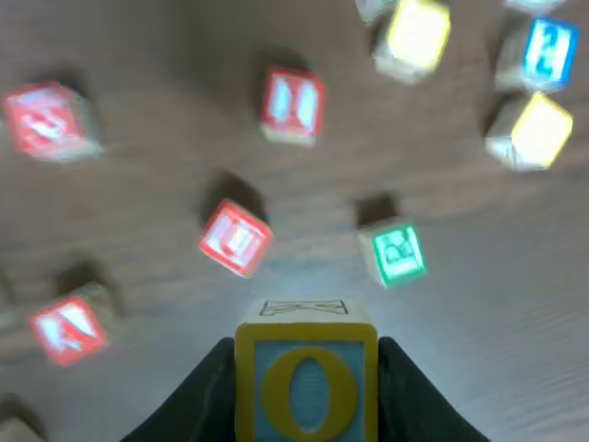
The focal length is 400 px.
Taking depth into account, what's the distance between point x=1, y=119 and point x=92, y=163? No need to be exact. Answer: 2 inches.
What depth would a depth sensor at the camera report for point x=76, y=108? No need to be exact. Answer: 8 inches.
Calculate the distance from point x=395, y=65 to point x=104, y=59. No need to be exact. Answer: 7 inches.
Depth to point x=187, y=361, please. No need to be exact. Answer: 10 inches.
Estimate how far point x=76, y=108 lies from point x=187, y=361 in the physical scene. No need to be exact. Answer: 6 inches.
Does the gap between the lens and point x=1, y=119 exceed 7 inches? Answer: Yes.
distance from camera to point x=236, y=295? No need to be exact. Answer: 10 inches.
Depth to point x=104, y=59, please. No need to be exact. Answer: 9 inches.
